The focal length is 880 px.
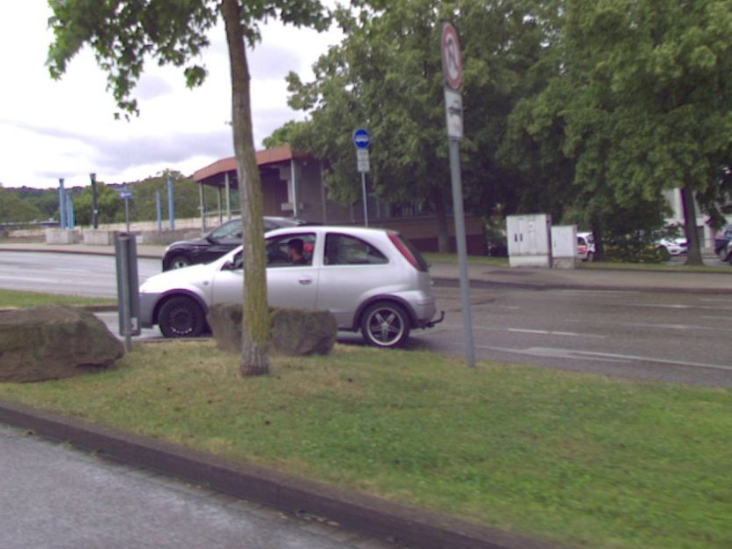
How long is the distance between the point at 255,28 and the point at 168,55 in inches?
59.3

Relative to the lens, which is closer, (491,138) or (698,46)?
(698,46)

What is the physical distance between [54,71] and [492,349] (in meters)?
5.71

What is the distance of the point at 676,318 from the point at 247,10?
977cm

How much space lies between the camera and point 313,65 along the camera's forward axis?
101 ft

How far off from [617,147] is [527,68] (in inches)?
142

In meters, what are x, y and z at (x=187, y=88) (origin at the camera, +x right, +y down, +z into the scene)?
(-1.86, -1.88, 8.93)

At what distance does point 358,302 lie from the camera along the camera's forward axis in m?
10.2

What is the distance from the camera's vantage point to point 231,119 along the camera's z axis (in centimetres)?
727

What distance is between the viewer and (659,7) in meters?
21.4

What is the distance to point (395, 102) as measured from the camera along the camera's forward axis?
84.3 feet

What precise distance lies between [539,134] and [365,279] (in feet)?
51.8

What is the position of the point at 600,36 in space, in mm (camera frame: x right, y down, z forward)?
(6025, -5998, 22975)

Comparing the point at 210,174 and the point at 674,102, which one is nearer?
the point at 674,102

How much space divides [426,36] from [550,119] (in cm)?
576

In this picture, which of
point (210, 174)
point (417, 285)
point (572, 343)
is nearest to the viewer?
point (417, 285)

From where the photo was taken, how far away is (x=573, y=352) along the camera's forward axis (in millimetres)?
10313

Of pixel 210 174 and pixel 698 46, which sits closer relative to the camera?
pixel 698 46

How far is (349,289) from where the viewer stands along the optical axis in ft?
33.6

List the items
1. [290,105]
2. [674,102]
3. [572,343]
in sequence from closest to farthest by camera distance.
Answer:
[572,343] → [674,102] → [290,105]

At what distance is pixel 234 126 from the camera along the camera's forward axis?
7.15 m

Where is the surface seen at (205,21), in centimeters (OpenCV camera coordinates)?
(-165, -254, 881)

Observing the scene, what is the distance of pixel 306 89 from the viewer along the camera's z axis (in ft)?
99.4
